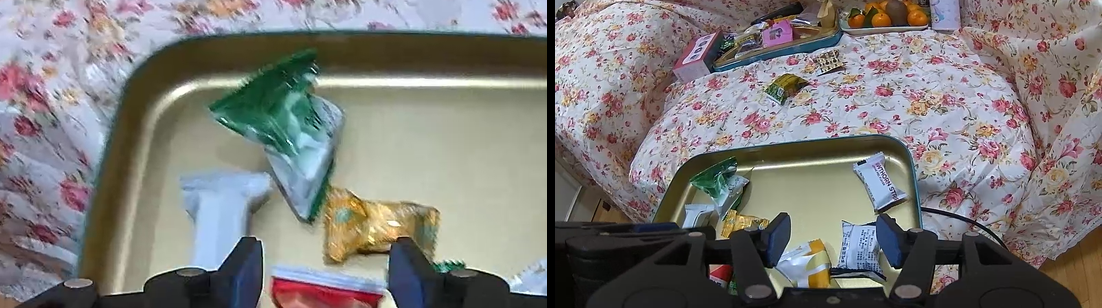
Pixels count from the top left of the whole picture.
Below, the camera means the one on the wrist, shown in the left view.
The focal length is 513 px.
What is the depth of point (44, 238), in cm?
35.5
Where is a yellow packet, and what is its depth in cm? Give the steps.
Pixel: (376, 224)
Opposite edges: (320, 223), (436, 244)
Size in pixels = sqrt((436 - 320)**2 + (244 - 223)**2) = 118 px
True size ~ 5.3 cm
Distance = focal length * true size / size in pixels = 513 * 5.3 / 118 = 23.0 cm
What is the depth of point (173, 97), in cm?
27.3
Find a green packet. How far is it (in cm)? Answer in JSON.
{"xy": [283, 110], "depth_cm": 23.9}
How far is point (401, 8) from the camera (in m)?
0.308
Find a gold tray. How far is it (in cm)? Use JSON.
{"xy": [458, 66], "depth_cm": 27.1}
